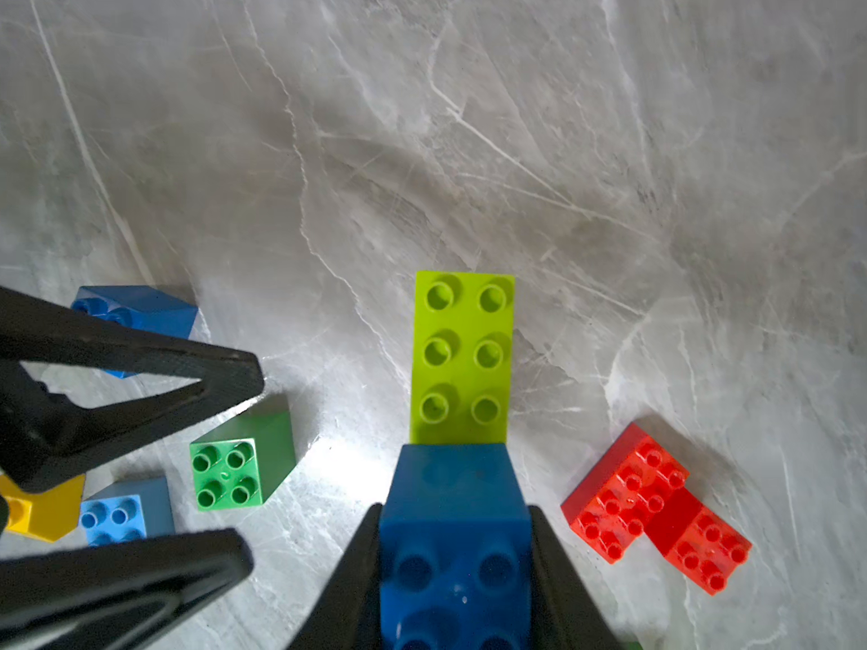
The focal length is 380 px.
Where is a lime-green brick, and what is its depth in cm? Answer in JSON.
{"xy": [464, 354], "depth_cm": 11.9}
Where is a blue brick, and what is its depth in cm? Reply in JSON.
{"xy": [452, 477], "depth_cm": 9.7}
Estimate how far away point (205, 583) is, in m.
0.08
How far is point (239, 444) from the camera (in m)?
0.18
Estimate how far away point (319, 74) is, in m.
0.21
